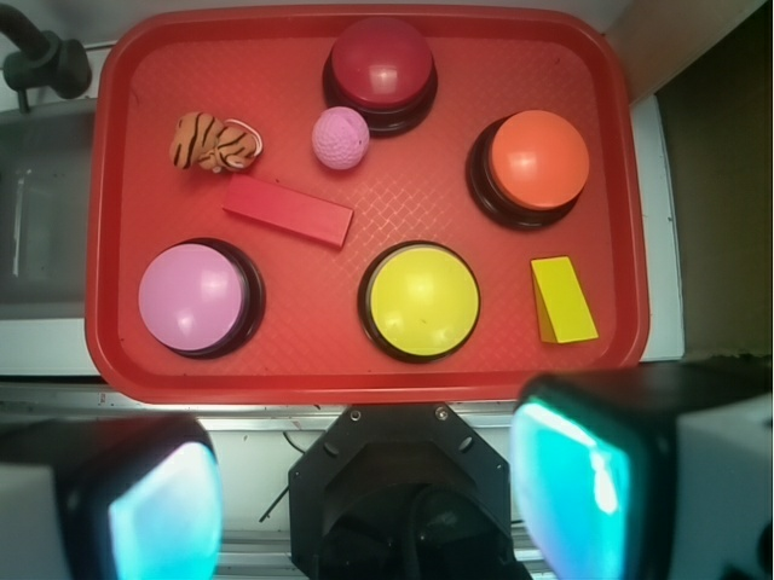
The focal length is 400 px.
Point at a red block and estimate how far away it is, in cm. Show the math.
Location: (288, 212)
Edges: (228, 190), (347, 230)
Apparent size = √((347 - 228)² + (230 - 190)²) = 126 px
Actual size ≈ 9.3 cm
Depth = focal length · actual size / apparent size = 400 · 9.3 / 126 = 29.5 cm
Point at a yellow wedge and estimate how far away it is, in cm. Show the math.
Location: (562, 301)
Edges: (558, 257), (570, 342)
Apparent size = √((570 - 558)² + (342 - 257)²) = 86 px
Actual size ≈ 6.4 cm
Depth = focal length · actual size / apparent size = 400 · 6.4 / 86 = 29.8 cm
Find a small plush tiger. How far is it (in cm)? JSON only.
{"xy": [214, 144], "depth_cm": 27.6}
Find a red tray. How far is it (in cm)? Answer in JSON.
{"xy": [122, 181], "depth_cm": 30.0}
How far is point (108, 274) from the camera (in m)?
0.288
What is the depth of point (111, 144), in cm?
29.6
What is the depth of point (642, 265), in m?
0.291
